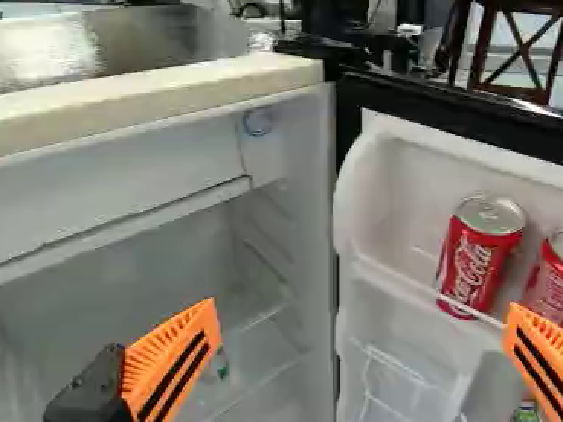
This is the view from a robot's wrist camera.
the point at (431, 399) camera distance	37 centimetres
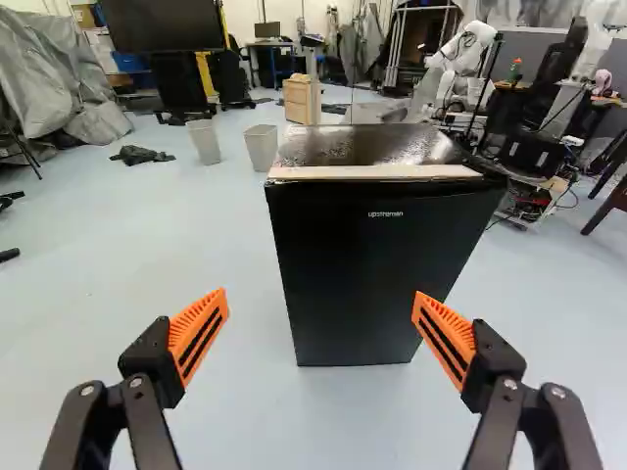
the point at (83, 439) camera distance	8 centimetres
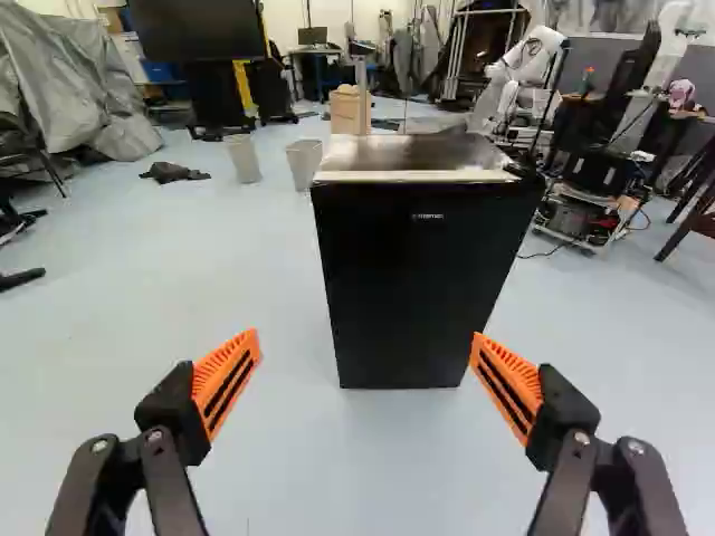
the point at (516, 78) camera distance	211 centimetres
